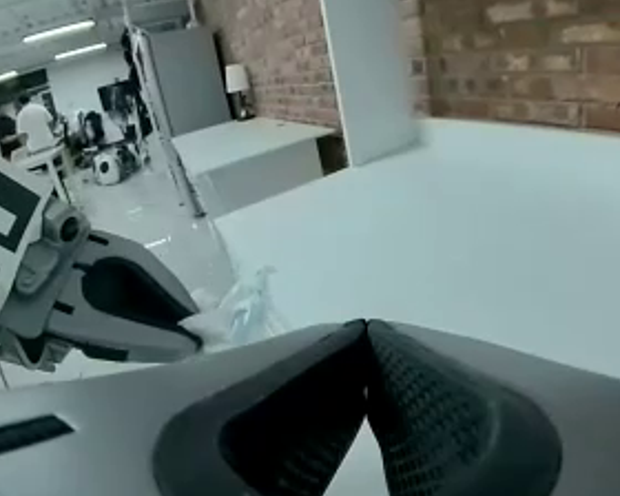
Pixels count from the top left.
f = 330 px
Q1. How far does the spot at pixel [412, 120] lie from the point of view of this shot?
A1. 89.0 cm

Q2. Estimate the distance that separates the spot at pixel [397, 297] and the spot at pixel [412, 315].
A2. 3.9 cm

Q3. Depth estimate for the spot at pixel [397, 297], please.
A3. 42.5 cm

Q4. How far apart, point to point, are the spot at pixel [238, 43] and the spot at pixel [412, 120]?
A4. 170.7 cm

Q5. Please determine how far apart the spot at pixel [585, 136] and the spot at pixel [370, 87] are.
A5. 52.9 cm

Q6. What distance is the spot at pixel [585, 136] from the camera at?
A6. 49.2 cm

